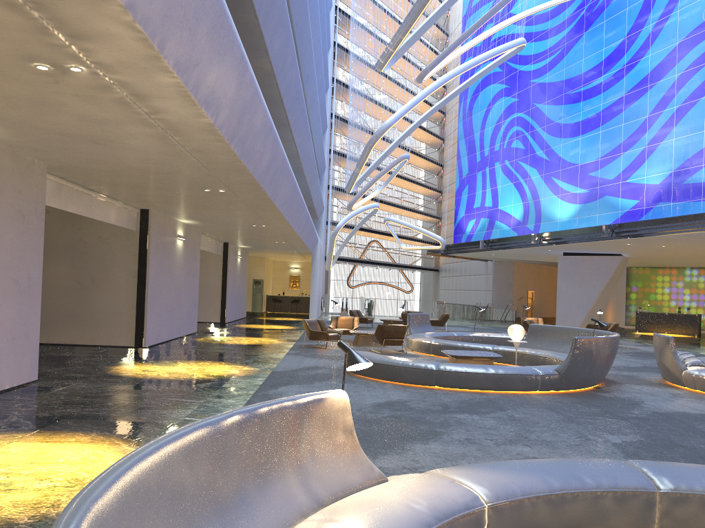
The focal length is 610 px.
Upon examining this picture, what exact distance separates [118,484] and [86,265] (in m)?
14.3

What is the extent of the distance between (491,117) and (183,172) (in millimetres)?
30655

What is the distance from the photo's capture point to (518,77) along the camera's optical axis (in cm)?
3455

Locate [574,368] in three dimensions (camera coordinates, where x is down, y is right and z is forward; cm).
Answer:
(143, 380, 1046)

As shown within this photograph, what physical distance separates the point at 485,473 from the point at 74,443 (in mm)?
4188

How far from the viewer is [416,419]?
7.88m

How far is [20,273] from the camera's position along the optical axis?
9.02 meters

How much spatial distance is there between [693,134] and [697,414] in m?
17.9

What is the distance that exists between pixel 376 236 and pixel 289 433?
49.2 m

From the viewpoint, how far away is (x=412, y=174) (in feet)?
180

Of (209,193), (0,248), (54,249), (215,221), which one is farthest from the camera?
(215,221)

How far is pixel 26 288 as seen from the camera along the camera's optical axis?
921cm

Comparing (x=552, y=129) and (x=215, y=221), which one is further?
(x=552, y=129)

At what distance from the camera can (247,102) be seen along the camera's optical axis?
7711mm

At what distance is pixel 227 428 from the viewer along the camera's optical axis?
9.88 feet

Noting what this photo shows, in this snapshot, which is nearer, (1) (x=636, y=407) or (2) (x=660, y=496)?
(2) (x=660, y=496)

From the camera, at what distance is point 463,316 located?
52.1 m

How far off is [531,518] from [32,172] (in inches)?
340

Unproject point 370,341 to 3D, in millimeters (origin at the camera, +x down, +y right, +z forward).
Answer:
(1650, 532, 17791)

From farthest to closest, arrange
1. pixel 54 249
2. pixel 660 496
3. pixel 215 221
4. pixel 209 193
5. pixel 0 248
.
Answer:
pixel 215 221
pixel 54 249
pixel 209 193
pixel 0 248
pixel 660 496

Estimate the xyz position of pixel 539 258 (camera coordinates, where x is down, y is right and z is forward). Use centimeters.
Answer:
(-166, 1164, 3800)

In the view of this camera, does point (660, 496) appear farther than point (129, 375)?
No

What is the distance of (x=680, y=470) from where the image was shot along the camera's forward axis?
4.42 metres
